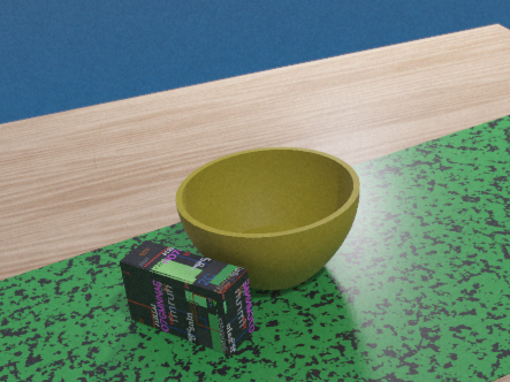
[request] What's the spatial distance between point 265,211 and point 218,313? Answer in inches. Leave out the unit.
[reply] 4.6
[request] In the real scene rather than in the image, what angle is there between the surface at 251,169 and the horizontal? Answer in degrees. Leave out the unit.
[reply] 78
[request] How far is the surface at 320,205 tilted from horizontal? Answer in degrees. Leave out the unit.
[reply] 61
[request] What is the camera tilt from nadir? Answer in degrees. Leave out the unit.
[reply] 61
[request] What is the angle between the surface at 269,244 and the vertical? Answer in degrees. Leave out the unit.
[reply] 5
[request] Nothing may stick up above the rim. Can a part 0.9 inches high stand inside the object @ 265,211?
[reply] yes
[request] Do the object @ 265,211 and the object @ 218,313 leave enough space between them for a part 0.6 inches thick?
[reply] no
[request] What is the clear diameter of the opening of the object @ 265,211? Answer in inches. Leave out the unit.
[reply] 3.8
